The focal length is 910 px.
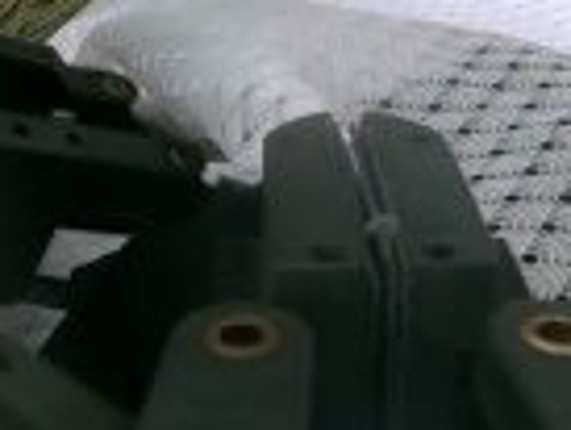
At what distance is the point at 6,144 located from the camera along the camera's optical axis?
0.508 feet

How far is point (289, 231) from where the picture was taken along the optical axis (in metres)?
0.10

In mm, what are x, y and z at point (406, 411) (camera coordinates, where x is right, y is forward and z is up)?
(13, 100, -21)

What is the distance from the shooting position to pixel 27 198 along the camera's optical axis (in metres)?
0.16

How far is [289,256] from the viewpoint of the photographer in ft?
0.32

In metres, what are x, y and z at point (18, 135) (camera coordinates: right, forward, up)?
(-0.048, 0.161, 0.014)

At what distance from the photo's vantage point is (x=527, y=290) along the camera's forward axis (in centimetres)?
10.4

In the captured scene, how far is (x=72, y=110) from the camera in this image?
17.8cm

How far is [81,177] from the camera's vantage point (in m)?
0.17

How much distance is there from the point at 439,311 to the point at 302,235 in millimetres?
17

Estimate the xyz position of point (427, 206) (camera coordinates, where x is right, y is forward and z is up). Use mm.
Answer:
(17, 110, 1)

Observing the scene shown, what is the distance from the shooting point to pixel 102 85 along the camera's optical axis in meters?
0.18

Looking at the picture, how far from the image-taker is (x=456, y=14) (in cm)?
28.3
